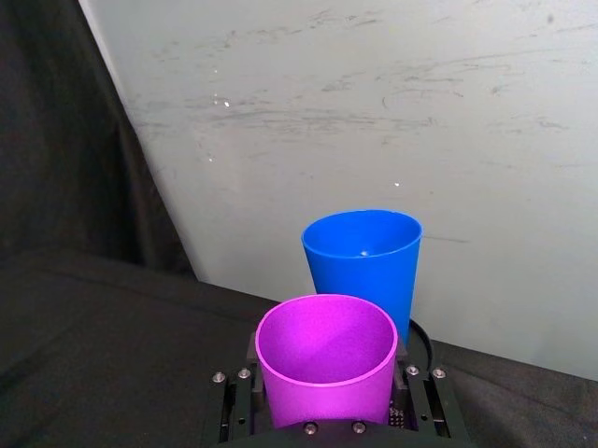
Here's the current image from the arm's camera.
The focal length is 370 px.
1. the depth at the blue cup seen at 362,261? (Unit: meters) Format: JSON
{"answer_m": 0.18}
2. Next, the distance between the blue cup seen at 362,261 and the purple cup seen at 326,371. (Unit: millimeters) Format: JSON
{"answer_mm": 53}
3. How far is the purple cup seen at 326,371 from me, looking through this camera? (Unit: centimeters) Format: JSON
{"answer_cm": 16}
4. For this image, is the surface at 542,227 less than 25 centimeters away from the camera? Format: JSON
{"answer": false}
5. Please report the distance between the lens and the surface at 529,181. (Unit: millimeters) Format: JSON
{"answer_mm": 482}
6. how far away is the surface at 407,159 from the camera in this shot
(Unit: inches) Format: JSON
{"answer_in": 22}
